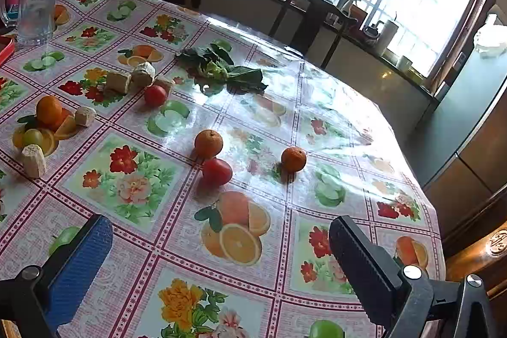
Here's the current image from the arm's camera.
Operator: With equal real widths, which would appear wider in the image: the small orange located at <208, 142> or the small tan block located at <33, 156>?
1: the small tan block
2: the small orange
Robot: 1
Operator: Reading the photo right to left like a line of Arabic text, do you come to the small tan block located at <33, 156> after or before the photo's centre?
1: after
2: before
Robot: 1
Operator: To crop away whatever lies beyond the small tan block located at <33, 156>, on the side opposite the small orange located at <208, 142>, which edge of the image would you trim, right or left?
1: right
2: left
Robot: 2
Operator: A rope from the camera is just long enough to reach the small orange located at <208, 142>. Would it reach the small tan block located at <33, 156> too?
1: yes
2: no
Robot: 1
